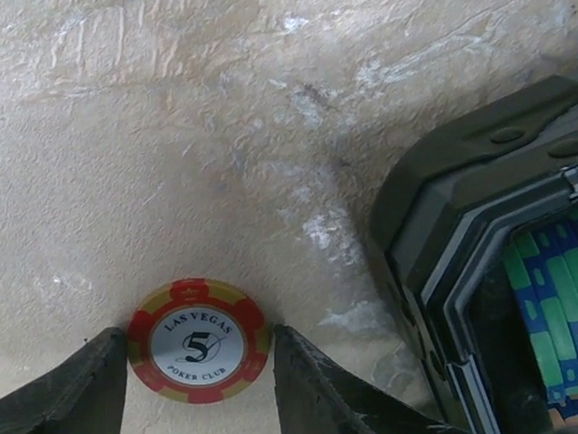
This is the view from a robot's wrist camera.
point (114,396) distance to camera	12 cm
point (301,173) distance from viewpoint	14 cm
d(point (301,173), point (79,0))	6 cm
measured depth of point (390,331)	16 cm
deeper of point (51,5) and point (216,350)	point (216,350)
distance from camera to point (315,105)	13 cm
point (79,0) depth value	11 cm
